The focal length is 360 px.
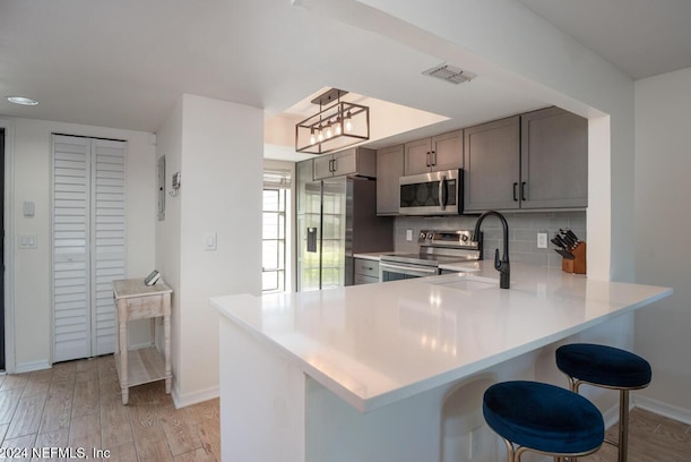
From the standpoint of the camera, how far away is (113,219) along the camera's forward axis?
343 cm

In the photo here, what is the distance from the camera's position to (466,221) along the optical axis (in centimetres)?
354

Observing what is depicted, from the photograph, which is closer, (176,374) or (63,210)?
(176,374)

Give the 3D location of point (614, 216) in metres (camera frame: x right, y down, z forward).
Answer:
(1.66, -0.09, 2.20)

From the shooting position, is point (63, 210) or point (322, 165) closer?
point (63, 210)

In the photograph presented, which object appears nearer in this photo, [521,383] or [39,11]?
[521,383]

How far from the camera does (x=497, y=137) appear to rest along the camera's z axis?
9.73 feet

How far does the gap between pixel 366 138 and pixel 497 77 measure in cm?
205

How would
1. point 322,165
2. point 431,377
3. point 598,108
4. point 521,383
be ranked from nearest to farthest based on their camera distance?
point 431,377 < point 521,383 < point 598,108 < point 322,165

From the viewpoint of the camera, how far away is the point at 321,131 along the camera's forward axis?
134 inches

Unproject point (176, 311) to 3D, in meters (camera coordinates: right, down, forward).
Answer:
(-1.23, 0.59, 2.62)

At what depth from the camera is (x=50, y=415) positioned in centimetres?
238

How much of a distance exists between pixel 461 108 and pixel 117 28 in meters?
2.20

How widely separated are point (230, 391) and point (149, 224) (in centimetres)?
261

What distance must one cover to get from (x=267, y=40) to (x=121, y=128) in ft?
7.91

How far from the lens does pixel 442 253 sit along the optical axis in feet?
12.0

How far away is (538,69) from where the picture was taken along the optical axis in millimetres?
1651

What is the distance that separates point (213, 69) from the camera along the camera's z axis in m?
2.12

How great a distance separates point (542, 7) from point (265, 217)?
4.10 meters

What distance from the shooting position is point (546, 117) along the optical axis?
263cm

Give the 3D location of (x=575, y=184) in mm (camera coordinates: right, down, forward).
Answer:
(1600, -327, 2488)

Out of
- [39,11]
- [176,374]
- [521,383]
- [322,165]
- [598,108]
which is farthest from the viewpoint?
[322,165]

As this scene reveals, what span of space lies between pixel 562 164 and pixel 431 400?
6.81ft
